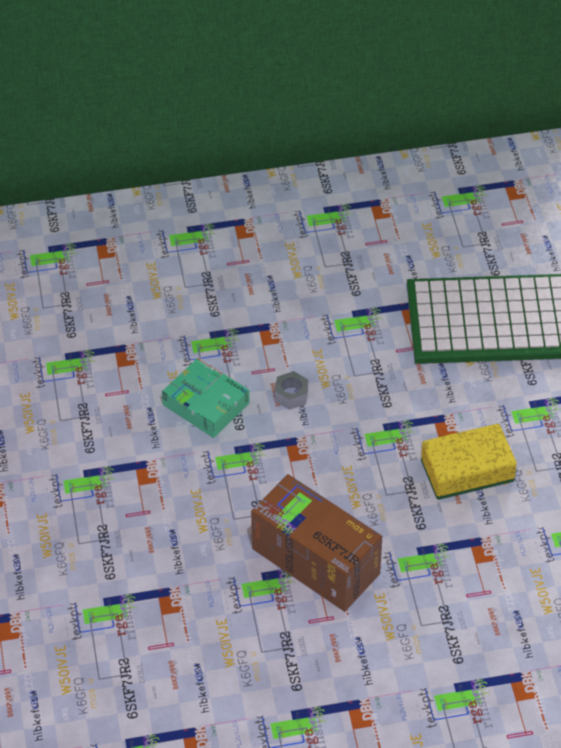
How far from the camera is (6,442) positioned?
8.018 ft

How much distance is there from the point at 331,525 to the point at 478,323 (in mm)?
398

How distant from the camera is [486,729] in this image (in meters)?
2.20

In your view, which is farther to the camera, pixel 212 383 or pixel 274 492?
pixel 212 383

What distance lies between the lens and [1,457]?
2430mm

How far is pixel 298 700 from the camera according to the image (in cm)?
222.4

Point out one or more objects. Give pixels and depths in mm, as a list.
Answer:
- sponge (468,461): 2376 mm

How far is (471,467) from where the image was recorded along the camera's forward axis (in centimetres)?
237.1

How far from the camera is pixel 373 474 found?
2411 millimetres

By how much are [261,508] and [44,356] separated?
0.40 meters

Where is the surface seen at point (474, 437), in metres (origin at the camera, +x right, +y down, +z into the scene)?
(0.227, 0.075, 2.397)

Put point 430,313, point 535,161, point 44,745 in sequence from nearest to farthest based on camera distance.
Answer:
point 44,745, point 430,313, point 535,161

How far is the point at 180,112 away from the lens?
2.65 m

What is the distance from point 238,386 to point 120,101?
425mm

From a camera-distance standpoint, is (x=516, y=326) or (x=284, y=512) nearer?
(x=284, y=512)

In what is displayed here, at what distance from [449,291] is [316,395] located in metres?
0.23

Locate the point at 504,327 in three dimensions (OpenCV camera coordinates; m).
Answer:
(0.277, -0.057, 2.527)

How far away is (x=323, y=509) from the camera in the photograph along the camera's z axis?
2.29 meters
